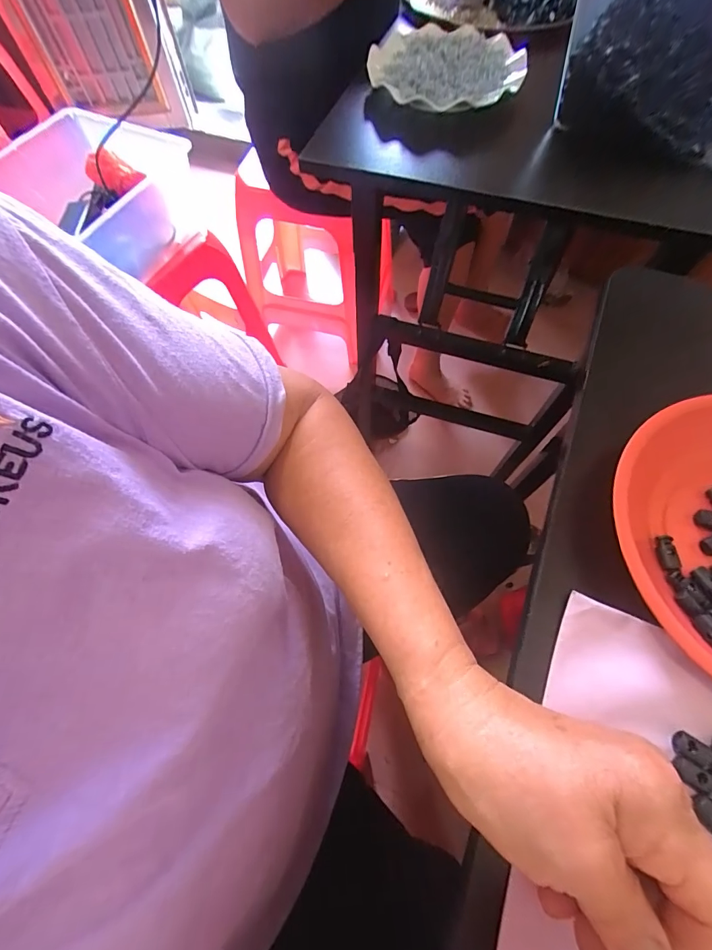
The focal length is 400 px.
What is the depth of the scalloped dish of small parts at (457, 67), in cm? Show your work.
Opposite edges: (366, 65), (527, 72)
Physical span ≈ 19.5 cm
Span in the image = √((527 − 366)² + (72 − 65)²) = 161 px
Distance = focal length × physical span / span in the image = 400 × 19.5 / 161 = 48.4 cm
